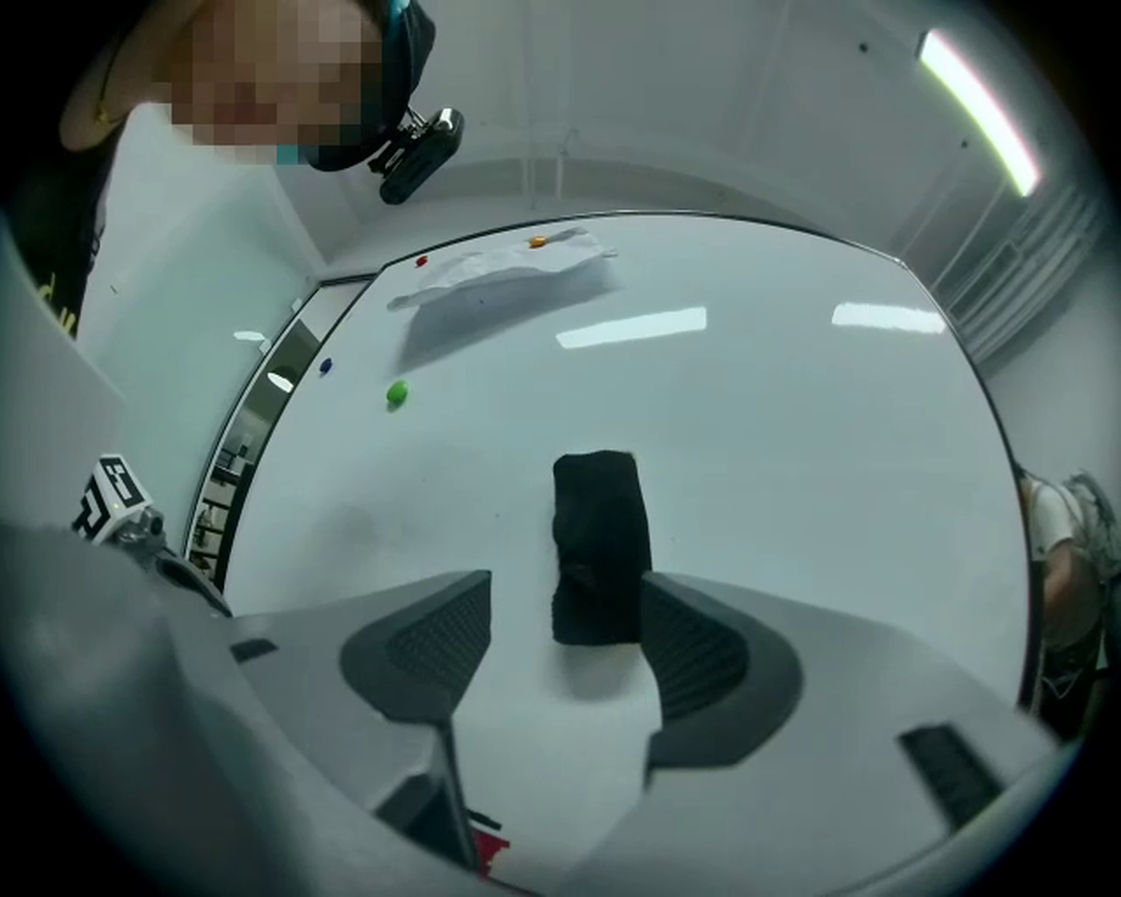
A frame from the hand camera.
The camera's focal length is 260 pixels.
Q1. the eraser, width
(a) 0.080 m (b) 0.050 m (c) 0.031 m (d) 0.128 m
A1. (b) 0.050 m

